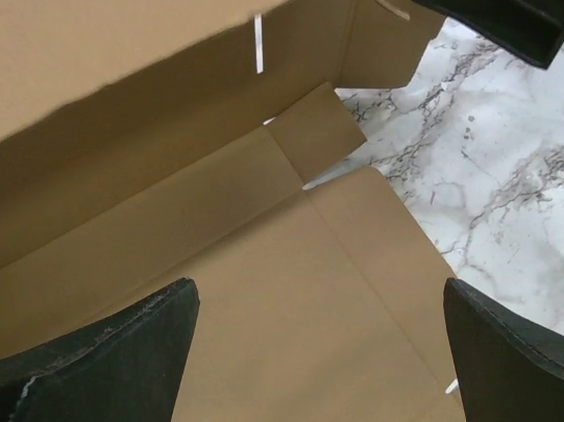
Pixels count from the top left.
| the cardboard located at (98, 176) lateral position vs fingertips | Left: 13.4 centimeters. |
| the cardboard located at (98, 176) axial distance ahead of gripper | 11.4 centimeters. |
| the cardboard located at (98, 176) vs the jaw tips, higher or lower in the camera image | Higher. |
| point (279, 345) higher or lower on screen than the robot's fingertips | Lower. |
